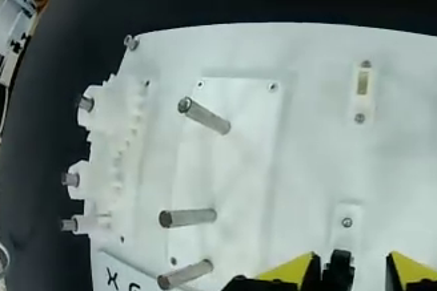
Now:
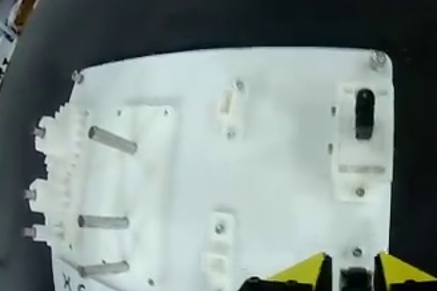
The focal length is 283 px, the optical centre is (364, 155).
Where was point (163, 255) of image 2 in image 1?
[264, 251]
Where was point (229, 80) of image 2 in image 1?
[353, 59]
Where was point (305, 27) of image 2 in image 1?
[423, 14]
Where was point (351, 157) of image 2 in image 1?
out of view
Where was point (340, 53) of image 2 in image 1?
out of view
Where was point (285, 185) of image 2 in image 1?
[421, 175]
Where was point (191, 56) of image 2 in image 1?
[295, 28]
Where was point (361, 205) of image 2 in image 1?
out of view
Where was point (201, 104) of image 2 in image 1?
[316, 82]
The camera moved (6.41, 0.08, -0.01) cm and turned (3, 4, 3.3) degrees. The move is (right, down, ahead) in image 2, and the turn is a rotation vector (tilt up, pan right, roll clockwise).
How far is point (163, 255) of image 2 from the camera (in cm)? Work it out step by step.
Match in image 1: (264, 251)
Lens distortion: too large to triangulate
Depth ≈ 13.4 cm
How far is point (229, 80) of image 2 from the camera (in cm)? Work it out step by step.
Match in image 1: (353, 59)
Lens distortion: too large to triangulate
Depth ≈ 16.4 cm
